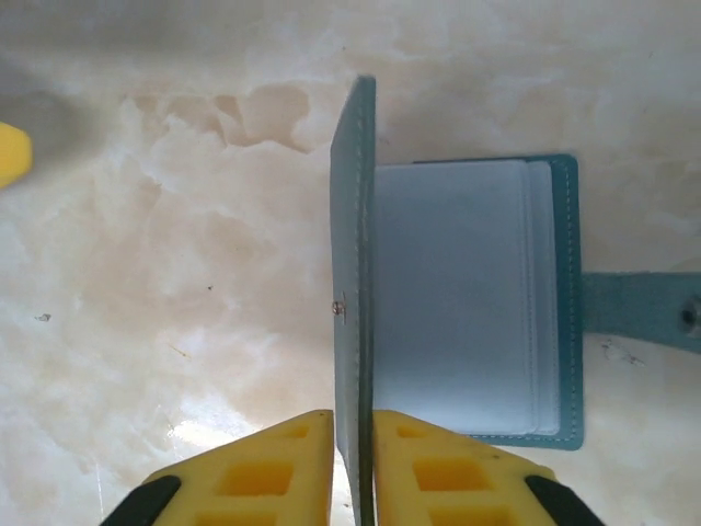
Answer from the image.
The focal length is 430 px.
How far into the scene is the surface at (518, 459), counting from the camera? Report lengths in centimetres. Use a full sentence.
From the viewpoint of this photo, the surface at (518, 459) is 6.9 cm away.
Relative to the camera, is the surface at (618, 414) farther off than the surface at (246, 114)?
no
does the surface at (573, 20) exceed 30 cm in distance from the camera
no
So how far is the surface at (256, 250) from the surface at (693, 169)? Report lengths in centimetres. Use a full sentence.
The straight-line distance between the surface at (256, 250) and the surface at (693, 169) is 16.3 cm.
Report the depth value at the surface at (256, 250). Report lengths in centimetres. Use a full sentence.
The camera sees the surface at (256, 250) at a depth of 17.3 cm.
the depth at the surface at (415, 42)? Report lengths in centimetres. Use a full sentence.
The surface at (415, 42) has a depth from the camera of 16.6 cm.
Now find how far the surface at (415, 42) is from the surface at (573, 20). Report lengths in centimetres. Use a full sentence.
The actual distance between the surface at (573, 20) and the surface at (415, 42) is close to 5.8 cm.
